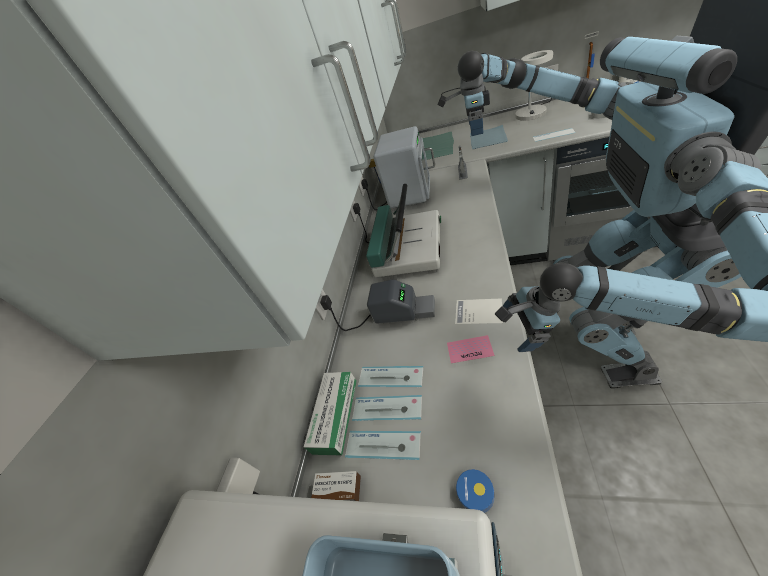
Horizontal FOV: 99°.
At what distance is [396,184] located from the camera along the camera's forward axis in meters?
1.598

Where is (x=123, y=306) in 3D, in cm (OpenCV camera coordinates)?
(-27.5, 2.0, 34.6)

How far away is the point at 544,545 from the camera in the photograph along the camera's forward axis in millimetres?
637

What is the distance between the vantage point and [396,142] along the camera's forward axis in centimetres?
154.5

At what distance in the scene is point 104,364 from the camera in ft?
1.490

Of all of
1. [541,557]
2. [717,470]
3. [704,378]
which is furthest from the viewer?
[704,378]

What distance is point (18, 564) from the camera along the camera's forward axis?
1.158ft

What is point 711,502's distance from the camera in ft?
4.137

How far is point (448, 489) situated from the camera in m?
0.748

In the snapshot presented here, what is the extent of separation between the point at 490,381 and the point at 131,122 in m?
0.905

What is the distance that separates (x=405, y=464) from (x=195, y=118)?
0.823m

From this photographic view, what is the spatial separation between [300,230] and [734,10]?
4.160 ft

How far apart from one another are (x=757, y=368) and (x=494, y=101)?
6.626ft

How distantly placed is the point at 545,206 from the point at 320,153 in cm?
194.1

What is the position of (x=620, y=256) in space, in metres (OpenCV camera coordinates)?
(1.042, -0.139, 1.442)

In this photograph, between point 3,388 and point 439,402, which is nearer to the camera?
point 3,388

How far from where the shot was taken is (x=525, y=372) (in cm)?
89.2

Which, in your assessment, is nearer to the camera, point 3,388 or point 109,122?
point 109,122

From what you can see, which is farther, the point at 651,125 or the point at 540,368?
the point at 540,368

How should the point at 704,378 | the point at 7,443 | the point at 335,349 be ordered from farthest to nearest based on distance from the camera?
the point at 704,378, the point at 335,349, the point at 7,443

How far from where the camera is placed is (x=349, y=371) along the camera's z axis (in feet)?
3.470

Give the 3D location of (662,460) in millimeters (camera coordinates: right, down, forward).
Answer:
(1184, 733, 1392)

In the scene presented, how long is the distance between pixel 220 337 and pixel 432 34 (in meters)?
2.304
